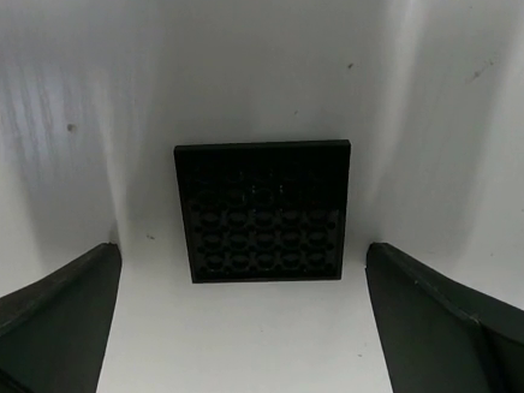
How far must the arm move sideways so the gripper is aligned with the black square plate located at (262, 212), in mm? No need to be exact. Write numbers in words. Answer: six millimetres right
